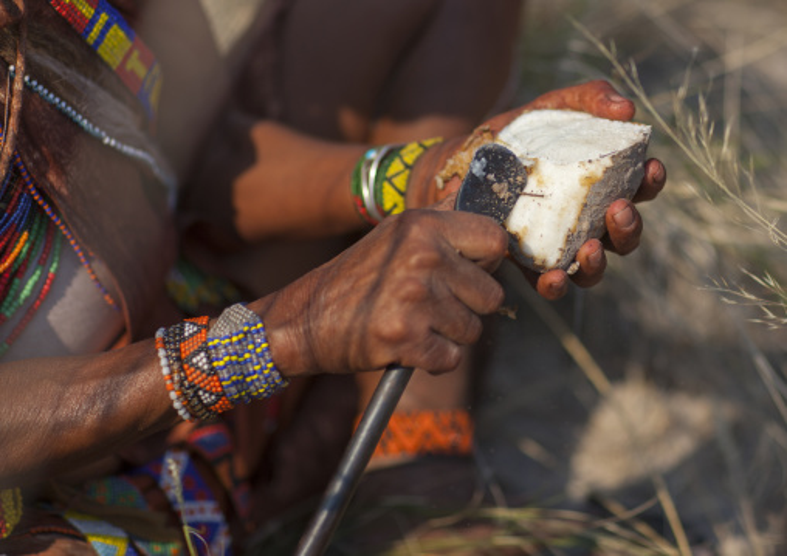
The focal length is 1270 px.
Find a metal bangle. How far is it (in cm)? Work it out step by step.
Pixel: (372, 183)
Endpoints: (371, 216), (381, 147)
Size in the image = √((381 − 371)² + (216 − 147)²) = 70 px
Actual size ≈ 3.6 cm
Depth = focal length × actual size / size in the image = 1270 × 3.6 / 70 = 65.3 cm
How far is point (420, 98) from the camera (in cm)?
77.8
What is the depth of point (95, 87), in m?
0.622
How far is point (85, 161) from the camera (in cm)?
61.6
